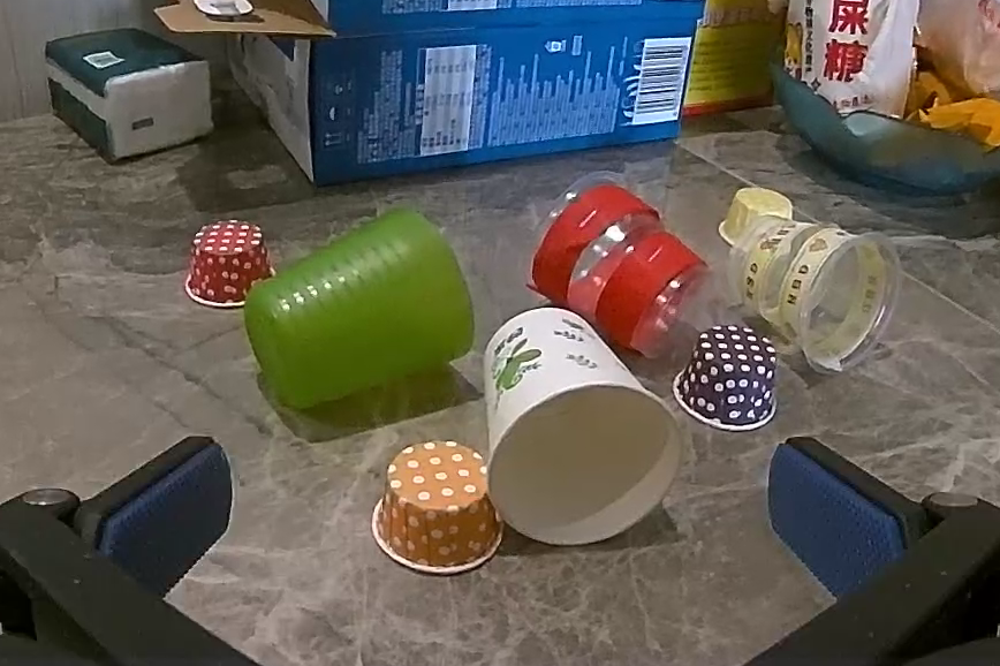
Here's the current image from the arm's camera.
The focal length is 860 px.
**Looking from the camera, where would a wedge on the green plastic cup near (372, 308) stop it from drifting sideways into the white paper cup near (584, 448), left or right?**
right

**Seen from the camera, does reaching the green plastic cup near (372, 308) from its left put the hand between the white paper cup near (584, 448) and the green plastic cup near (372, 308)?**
no

